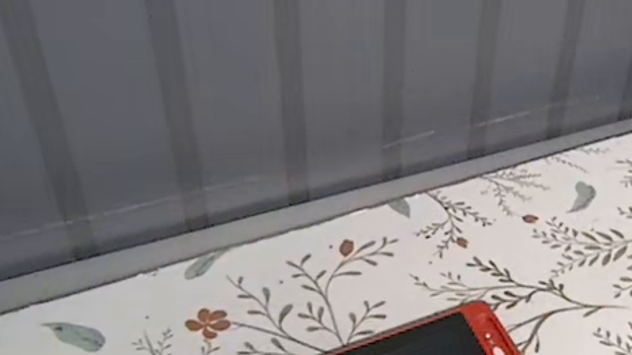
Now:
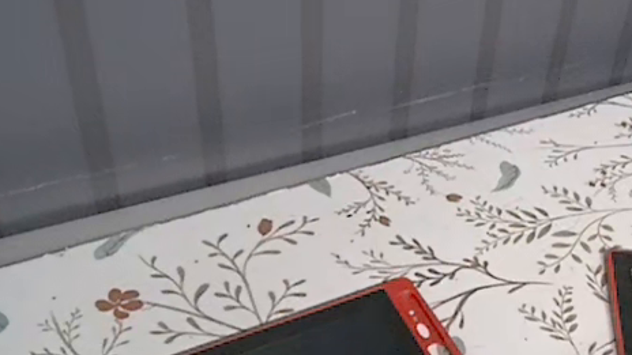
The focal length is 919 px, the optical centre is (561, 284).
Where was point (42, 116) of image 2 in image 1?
[138, 140]
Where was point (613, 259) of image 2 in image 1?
out of view
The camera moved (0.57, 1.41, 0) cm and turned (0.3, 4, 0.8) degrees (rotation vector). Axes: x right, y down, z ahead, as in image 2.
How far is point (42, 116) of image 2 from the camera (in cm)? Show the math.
Match in image 1: (138, 140)
Lens distortion: small, but non-square pixels can throw off triangulation
Depth ≈ 43.7 cm
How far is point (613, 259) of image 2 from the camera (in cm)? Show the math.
Match in image 1: out of view, so can't triangulate
Depth ≈ 50.8 cm
